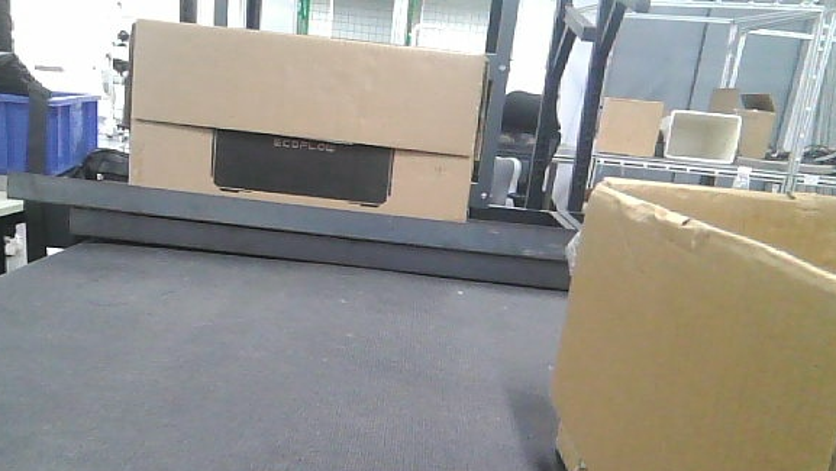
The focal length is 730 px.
Input: How wide should I open the fingers to get around the plain brown corrugated cardboard carton seen at column 323, row 93? [inches] A rough figure will do. Just the number.
Output: 9
Input: Report the longest visible dimension of the plain brown corrugated cardboard carton seen at column 323, row 93. [inches] A rough figure will do. Just the number.
Output: 19
